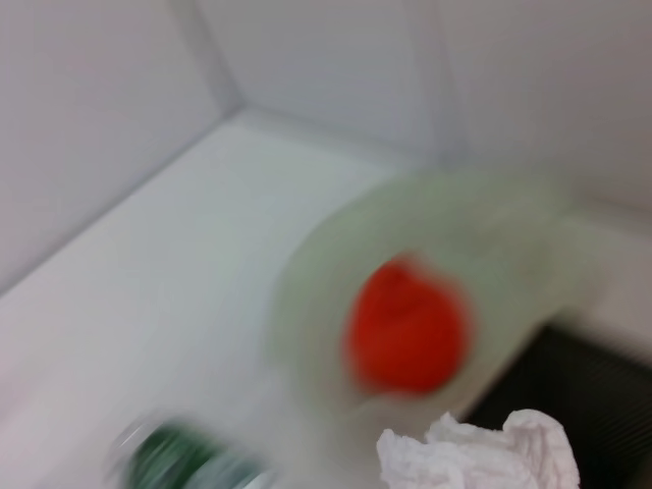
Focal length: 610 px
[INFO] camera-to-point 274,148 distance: 28.4 inches.
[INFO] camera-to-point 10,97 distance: 27.6 inches.
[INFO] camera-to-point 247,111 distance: 28.5 inches.
